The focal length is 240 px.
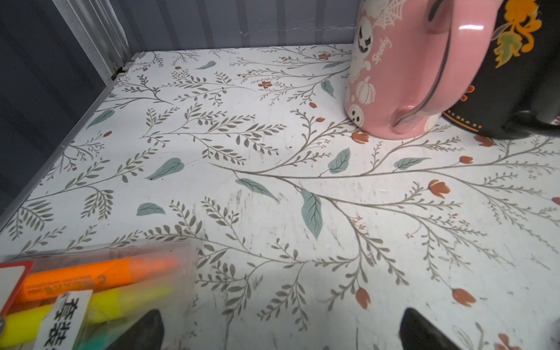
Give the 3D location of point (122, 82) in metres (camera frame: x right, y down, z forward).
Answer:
(-0.197, -0.107, 0.303)

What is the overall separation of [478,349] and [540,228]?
0.096m

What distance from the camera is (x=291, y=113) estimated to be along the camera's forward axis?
0.248 metres

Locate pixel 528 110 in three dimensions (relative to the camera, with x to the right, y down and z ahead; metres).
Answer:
(0.194, -0.047, 0.188)

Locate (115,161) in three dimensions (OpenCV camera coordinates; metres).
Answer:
(-0.149, -0.010, 0.217)

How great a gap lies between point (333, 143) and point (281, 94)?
0.090 metres

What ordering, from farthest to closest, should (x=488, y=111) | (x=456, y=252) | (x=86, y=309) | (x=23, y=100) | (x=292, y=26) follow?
(x=292, y=26) > (x=23, y=100) > (x=488, y=111) > (x=456, y=252) > (x=86, y=309)

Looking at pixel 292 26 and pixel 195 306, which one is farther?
pixel 292 26

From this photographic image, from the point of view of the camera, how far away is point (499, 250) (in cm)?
14.9

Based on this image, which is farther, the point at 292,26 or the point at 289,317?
the point at 292,26

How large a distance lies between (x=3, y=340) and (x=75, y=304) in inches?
1.45

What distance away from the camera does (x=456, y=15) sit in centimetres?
12.1

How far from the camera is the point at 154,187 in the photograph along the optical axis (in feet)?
0.646

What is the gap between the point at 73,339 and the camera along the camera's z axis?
0.377 ft

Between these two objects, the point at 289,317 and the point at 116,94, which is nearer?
the point at 289,317

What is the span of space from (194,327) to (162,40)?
406 millimetres

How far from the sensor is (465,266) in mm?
144

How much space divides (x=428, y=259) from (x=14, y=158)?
1.319 ft

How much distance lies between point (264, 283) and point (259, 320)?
0.064ft

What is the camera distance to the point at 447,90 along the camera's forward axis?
130mm

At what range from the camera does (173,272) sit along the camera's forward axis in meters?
0.138

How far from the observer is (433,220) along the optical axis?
0.165 meters

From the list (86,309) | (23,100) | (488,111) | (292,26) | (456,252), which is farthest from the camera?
(292,26)
